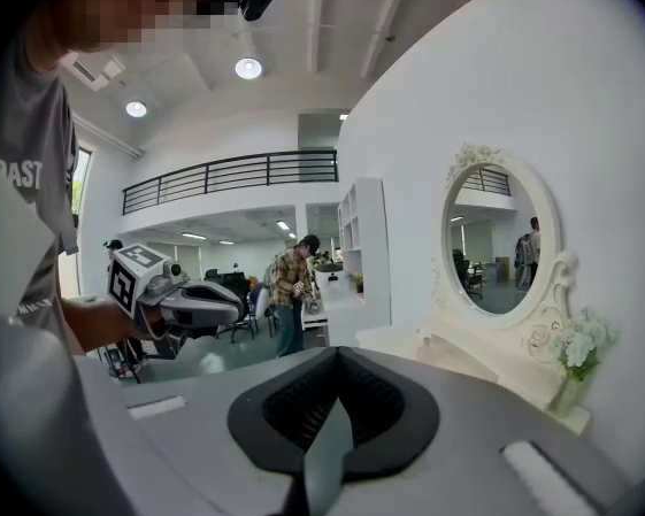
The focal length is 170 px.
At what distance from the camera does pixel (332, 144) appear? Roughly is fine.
13 feet
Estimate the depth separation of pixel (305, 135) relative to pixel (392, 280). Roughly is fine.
8 feet
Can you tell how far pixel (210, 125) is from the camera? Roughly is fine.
12 feet
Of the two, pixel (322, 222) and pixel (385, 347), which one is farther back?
pixel (322, 222)
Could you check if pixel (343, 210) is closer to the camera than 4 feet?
no
